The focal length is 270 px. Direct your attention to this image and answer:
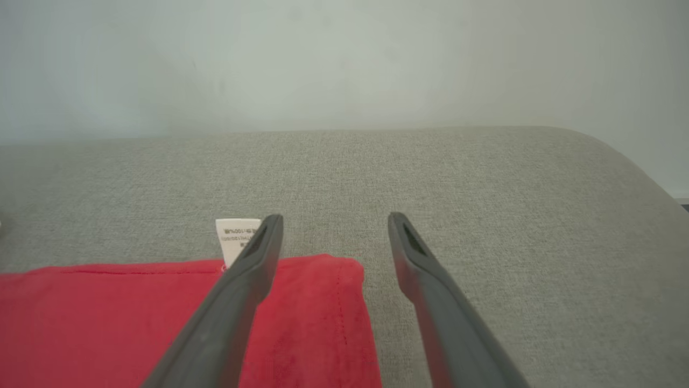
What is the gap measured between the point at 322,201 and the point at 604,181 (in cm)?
24.9

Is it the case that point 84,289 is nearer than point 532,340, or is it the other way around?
point 532,340

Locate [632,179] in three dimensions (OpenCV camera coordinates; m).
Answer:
(0.264, -0.031, 0.229)

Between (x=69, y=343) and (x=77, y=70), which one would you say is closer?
(x=69, y=343)

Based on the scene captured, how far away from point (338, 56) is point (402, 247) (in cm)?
35.6

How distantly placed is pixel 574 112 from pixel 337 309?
0.509 metres

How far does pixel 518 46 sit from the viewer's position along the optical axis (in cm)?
35.0

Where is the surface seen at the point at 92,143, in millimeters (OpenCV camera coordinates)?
(-295, -83, 297)

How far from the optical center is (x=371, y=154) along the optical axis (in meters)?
0.255

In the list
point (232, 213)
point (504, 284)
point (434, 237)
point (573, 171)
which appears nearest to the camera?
point (504, 284)

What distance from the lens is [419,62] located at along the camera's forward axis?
0.366 meters

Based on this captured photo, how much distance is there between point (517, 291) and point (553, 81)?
0.392 meters

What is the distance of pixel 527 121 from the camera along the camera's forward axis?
425 millimetres

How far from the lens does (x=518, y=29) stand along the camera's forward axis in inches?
13.22

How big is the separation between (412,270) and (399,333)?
7.3cm

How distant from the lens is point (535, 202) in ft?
0.668

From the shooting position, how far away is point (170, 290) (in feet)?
0.525

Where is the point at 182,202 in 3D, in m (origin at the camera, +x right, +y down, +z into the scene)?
(-0.131, -0.010, 0.211)

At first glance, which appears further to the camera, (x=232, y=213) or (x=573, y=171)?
(x=573, y=171)

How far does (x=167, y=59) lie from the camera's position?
36.0 cm

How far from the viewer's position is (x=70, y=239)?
18.8 centimetres

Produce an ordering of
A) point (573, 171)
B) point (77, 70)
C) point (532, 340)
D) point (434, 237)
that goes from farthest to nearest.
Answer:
1. point (77, 70)
2. point (573, 171)
3. point (434, 237)
4. point (532, 340)

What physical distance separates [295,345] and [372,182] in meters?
0.137
